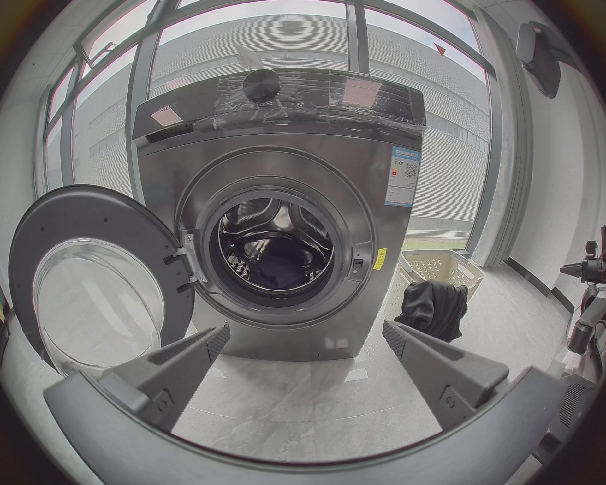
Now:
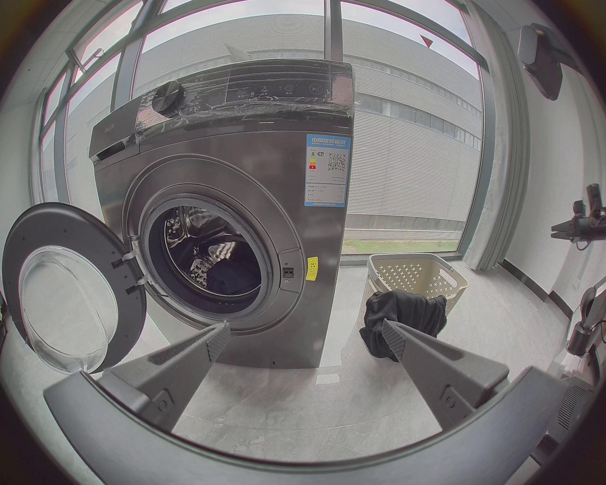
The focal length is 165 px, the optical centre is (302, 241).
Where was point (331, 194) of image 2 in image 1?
[404, 196]
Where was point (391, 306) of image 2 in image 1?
[428, 293]
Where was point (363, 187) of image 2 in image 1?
hidden
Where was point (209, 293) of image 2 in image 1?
[260, 289]
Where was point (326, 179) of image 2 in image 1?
[402, 183]
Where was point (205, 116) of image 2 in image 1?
[310, 113]
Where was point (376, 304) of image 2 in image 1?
[412, 293]
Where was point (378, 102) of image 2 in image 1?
hidden
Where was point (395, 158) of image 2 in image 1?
hidden
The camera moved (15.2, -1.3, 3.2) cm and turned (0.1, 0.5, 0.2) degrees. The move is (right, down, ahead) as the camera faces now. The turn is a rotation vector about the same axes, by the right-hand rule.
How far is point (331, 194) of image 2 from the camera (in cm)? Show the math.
Match in image 1: (404, 196)
Lens distortion: too large to triangulate
Estimated depth ≈ 25.7 cm
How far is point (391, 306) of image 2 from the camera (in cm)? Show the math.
Match in image 1: (428, 293)
Lens distortion: too large to triangulate
Estimated depth ≈ 41.0 cm
